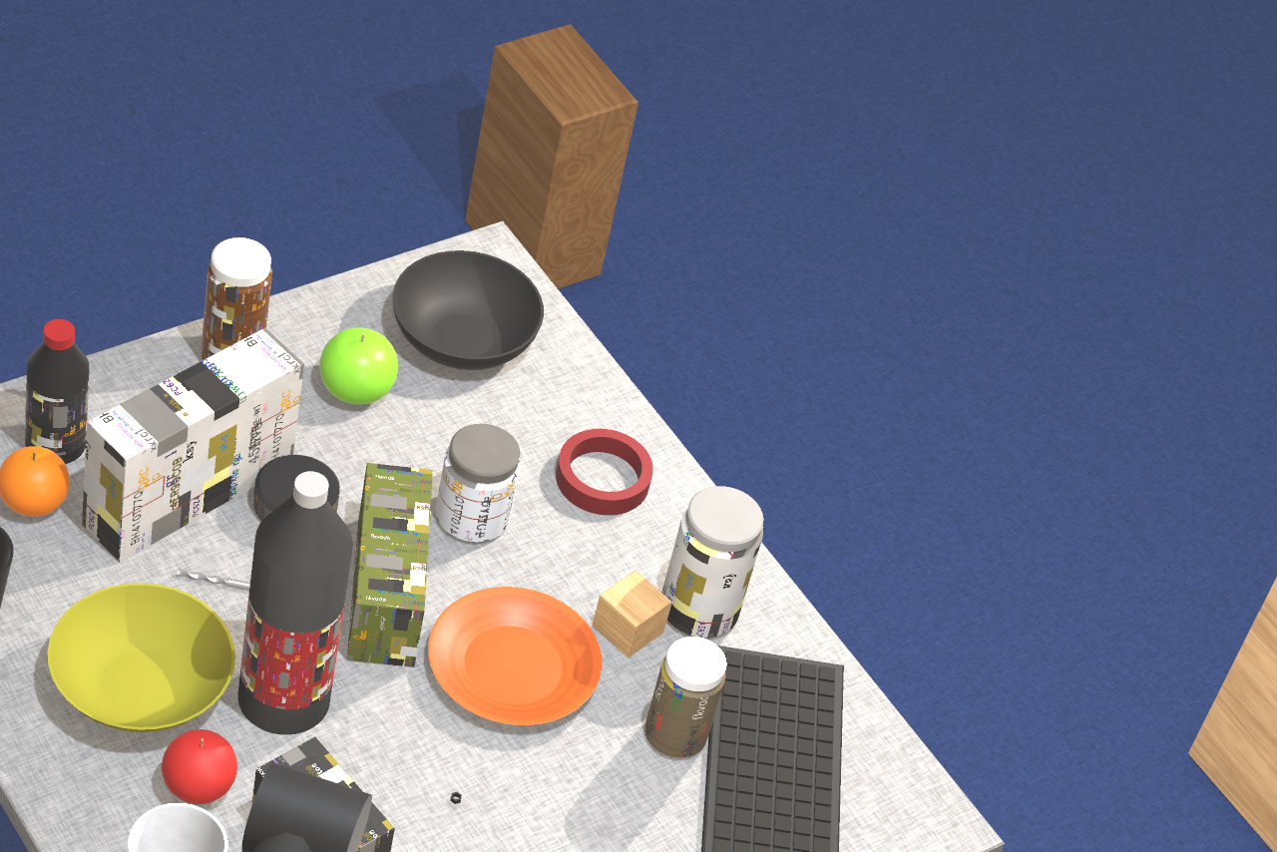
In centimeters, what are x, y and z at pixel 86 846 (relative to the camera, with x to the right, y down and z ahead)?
(-50.1, 38.1, 271.9)

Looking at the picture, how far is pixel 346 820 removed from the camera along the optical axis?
81.27 inches

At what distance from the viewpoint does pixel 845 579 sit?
4.25 metres

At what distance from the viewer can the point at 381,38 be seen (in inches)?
191.80

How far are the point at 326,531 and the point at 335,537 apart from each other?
14 mm

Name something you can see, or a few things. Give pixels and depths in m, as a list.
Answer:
- jar [712, 561]: 2.912 m

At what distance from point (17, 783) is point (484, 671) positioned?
0.46 metres

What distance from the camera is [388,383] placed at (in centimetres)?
311.0

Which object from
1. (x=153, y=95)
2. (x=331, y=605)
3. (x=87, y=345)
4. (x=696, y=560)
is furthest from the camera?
(x=153, y=95)

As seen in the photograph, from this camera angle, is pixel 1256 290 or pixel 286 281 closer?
pixel 286 281

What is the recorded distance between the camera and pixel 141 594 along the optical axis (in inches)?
113.25

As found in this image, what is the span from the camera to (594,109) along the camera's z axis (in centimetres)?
429.1

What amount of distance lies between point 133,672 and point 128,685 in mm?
16

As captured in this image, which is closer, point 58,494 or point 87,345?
point 58,494

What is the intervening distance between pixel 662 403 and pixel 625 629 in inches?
58.63

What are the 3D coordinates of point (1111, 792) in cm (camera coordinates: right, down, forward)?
(64.2, 49.7, 406.5)

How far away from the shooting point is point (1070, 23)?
5200 mm

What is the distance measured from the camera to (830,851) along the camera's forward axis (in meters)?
2.83
